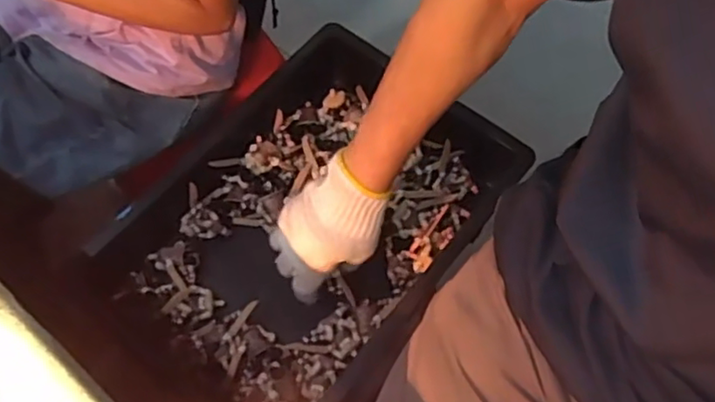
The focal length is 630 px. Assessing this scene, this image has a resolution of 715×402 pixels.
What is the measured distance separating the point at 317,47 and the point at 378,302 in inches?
12.49

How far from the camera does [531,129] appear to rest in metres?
1.26

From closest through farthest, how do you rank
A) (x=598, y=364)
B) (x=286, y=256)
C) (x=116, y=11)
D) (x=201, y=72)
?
(x=598, y=364) → (x=116, y=11) → (x=286, y=256) → (x=201, y=72)

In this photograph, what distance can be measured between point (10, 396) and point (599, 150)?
1.322ft

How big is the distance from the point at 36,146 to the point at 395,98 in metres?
0.43

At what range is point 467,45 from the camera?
0.48 meters

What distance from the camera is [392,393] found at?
0.58 meters

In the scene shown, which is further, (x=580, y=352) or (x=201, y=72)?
(x=201, y=72)

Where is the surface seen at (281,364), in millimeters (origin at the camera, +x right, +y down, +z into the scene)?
(-82, 177, 671)

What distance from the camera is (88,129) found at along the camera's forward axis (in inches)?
28.24

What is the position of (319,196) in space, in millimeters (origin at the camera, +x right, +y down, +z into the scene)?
(-38, -4, 616)

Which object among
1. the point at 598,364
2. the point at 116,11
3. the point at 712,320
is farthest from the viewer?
the point at 116,11

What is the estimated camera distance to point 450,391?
524mm

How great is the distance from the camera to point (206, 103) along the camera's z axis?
2.603 ft

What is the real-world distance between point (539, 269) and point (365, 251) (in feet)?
0.65

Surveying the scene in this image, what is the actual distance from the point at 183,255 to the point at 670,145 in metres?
0.56

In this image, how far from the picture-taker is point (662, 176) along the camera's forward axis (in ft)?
1.09

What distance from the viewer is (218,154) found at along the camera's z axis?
0.74 m

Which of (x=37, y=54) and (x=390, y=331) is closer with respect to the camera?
(x=390, y=331)

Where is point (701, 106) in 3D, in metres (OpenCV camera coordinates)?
(0.154, -0.042, 0.278)

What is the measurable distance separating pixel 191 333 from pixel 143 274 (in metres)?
0.10

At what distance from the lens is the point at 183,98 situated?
763 mm
